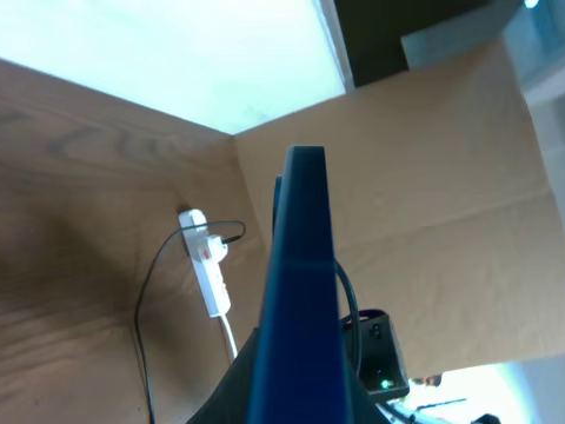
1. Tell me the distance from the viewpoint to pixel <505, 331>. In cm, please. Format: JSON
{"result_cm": 97.9}
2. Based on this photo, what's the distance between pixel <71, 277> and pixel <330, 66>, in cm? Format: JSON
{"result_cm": 62.8}
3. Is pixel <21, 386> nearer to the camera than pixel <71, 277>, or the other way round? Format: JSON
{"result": "pixel <21, 386>"}
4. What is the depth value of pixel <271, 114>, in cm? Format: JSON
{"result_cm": 106.0}
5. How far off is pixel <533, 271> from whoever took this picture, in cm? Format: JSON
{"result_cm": 94.9}
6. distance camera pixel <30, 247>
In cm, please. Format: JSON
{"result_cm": 41.7}
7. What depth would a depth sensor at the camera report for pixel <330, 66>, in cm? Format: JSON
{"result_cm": 80.8}
